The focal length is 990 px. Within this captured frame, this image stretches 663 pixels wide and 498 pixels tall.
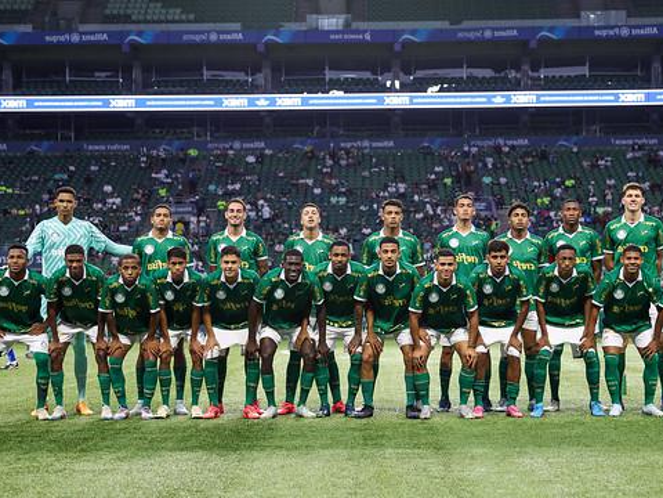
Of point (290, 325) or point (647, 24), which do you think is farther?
point (647, 24)

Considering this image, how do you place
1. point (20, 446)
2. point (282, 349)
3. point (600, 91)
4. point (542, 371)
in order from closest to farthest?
point (20, 446), point (542, 371), point (282, 349), point (600, 91)

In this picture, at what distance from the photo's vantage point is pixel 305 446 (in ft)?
27.2

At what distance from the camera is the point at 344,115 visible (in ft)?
149

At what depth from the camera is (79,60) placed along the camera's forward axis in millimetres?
45705

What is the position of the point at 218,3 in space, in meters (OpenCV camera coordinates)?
(-5.30, -11.55, 46.64)

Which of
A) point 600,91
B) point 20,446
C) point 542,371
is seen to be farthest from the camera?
point 600,91

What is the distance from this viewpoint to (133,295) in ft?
33.9

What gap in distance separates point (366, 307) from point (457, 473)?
351 cm

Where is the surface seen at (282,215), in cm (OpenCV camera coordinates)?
(-201, -139, 4061)

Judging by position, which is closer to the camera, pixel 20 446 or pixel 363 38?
pixel 20 446

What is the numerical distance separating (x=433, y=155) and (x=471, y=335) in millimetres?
34778

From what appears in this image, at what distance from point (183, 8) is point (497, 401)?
38.3 meters

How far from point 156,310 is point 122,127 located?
37096 mm

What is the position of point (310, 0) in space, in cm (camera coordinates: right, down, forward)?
(-103, -1189, 4740)

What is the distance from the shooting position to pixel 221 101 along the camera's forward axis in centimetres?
4138

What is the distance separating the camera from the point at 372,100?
42.0m

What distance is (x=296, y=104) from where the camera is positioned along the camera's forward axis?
41.4m

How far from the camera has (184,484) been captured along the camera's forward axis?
672 cm

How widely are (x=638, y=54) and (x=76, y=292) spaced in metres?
39.2

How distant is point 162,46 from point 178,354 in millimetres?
35632

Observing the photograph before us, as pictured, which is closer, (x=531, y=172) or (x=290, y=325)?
(x=290, y=325)

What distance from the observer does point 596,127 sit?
44.9 meters
